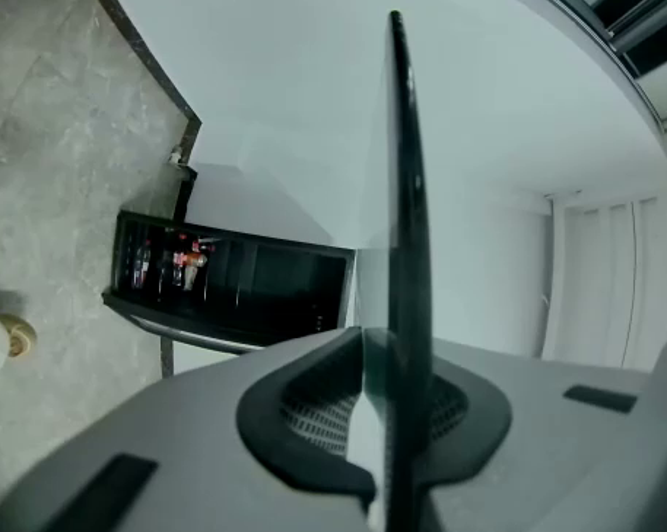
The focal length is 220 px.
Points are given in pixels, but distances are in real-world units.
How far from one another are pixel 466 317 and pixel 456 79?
133.5cm

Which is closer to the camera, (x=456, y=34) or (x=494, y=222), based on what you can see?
(x=456, y=34)

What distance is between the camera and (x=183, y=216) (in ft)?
3.96

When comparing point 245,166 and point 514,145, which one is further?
point 245,166

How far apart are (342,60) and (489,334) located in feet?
5.83

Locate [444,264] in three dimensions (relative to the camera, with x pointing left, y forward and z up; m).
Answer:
(-0.672, 1.246, -0.007)

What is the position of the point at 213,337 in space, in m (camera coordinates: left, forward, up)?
(0.441, 0.787, -0.272)

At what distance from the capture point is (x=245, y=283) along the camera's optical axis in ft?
3.51

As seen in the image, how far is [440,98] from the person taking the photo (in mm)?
606

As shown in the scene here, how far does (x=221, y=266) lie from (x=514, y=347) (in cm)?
201.4

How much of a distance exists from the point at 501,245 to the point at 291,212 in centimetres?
140.6

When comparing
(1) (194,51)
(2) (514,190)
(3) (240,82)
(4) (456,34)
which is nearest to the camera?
(4) (456,34)

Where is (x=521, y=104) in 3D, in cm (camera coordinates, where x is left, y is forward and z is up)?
(-69.3, 49.7, 58.3)

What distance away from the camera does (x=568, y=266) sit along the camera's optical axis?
112.5cm

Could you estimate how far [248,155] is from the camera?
1.11 m

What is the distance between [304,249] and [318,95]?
64.7 centimetres

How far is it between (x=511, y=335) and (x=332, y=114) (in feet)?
6.17

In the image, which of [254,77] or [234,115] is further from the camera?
[234,115]

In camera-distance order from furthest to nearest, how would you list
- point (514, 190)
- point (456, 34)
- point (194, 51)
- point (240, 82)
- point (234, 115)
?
1. point (514, 190)
2. point (234, 115)
3. point (240, 82)
4. point (194, 51)
5. point (456, 34)

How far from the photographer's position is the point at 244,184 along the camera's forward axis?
1.17 metres

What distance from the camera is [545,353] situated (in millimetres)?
1214

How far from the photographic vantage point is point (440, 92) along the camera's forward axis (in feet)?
1.90

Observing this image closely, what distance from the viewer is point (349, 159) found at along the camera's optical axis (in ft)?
3.75
